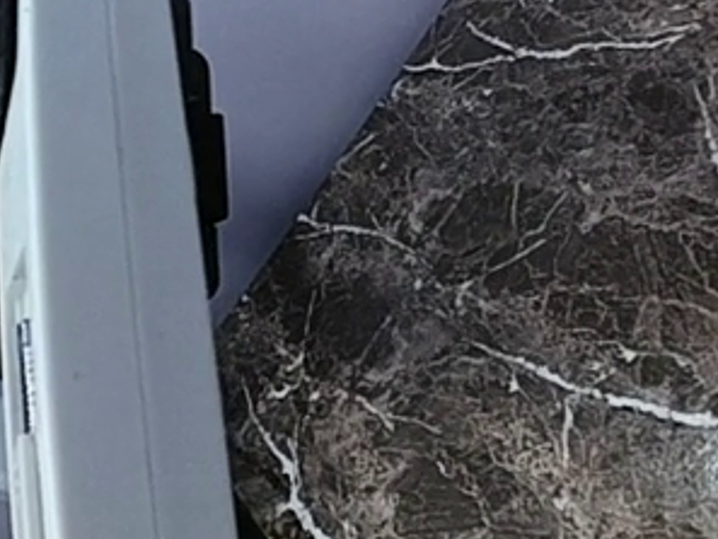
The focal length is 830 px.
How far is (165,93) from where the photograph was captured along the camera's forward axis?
0.095m

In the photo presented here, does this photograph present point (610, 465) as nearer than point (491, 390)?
Yes

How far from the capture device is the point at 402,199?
2.050ft

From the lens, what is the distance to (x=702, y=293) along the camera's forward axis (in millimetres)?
405

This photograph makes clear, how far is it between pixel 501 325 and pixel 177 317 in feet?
1.379

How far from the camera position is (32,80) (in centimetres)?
8.9

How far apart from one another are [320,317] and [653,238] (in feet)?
0.872

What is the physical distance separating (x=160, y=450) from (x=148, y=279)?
0.061ft

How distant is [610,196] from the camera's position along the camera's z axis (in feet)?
1.585

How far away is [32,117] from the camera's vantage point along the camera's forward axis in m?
0.087

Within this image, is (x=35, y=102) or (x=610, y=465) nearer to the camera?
(x=35, y=102)

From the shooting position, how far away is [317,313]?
2.047 feet

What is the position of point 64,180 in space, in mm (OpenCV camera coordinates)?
(-32, -10, 86)

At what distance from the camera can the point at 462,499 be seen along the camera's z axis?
444 millimetres

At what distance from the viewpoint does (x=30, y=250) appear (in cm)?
8.3

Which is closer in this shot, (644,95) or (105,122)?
(105,122)

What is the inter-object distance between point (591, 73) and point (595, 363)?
0.703ft

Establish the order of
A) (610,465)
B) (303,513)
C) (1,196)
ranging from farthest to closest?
(303,513) → (610,465) → (1,196)

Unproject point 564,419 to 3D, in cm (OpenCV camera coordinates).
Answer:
(11.0, 7.9, 42.7)

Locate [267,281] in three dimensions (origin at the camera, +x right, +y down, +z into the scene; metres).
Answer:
(-0.078, 0.010, 0.698)

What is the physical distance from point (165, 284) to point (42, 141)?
2.1 centimetres

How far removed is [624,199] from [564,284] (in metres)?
0.061

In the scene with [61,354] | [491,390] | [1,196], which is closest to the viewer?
[61,354]
